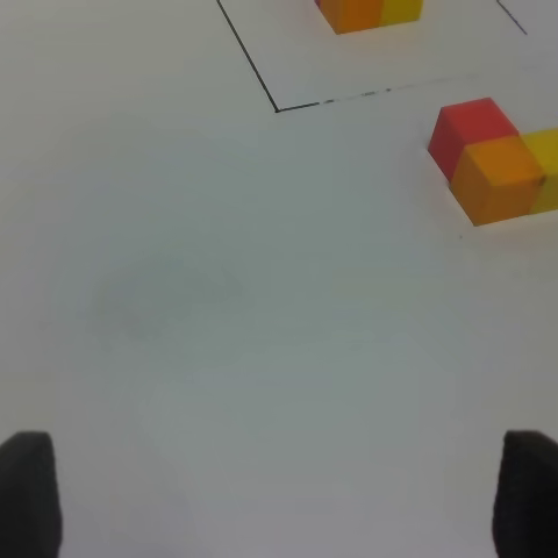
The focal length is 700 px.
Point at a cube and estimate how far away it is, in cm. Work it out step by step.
Pixel: (499, 177)
Edge pixels: (451, 190), (542, 169)
Size in the image = sqrt((542 - 451)^2 + (190 - 169)^2) = 93 px
Physical size: about 6.0 cm
Distance = focal length * physical size / size in the image = 700 * 6.0 / 93 = 45.2 cm
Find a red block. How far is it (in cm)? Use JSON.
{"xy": [479, 121], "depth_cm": 47.8}
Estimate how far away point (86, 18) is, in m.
0.600
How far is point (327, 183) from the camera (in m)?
0.492
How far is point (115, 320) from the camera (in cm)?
41.6
